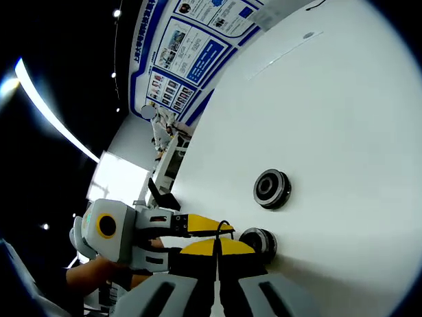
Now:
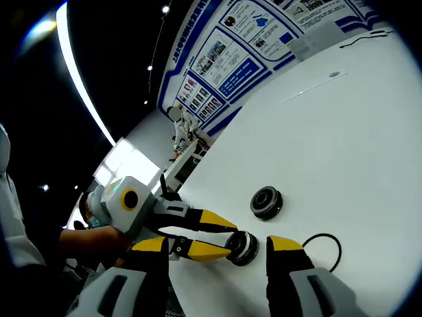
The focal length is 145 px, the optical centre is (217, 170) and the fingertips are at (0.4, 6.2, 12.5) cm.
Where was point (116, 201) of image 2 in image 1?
[94, 233]
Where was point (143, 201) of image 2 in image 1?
[121, 222]
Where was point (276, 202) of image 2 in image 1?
[285, 186]
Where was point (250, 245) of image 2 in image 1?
[266, 240]
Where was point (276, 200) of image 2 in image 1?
[284, 184]
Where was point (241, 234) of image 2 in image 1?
[251, 233]
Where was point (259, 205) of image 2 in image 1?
[265, 194]
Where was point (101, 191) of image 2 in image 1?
[79, 225]
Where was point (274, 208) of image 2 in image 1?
[284, 194]
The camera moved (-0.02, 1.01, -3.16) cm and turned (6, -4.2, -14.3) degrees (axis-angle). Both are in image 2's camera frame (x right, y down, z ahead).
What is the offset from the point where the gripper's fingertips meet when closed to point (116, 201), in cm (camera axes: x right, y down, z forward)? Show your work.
Same point in image 1: (94, 233)
Lens distortion: too large to triangulate
Depth ≈ 13.8 cm
Right of the camera ≈ -11.8 cm
Down from the camera ≈ 3.6 cm
From the fingertips = (right, down, depth) − fingertips = (-11.8, 3.6, 13.8) − (0.4, 6.2, 12.5) = (-12.2, -2.6, 1.3) cm
If I closed now, would that point be between the fingertips? no
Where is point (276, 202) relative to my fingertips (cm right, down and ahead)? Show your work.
Same point in image 1: (285, 186)
Lens distortion: small
Without the rotation = (285, 186) rotated by (-6, 4.2, 14.3) degrees = (292, 221)
Disparity in y = 221 − 202 = 19 px
Pixels from centre = 221 − 170 = 51 px
Depth = (focal length × move down − pixels from centre × move ahead) ÷ disparity = (145 × 1.01 − 51 × (-3.16)) ÷ 19 = (146.45 − (-161.16)) ÷ 19 = 307.61 ÷ 19 = 16.2 cm
Right of the camera ≈ 7.1 cm
Down from the camera ≈ 3.8 cm
From the fingertips = (right, down, depth) − fingertips = (7.1, 3.8, 16.2) − (0.4, 6.2, 12.5) = (6.7, -2.4, 3.7) cm
If I closed now, would that point be between the fingertips? no
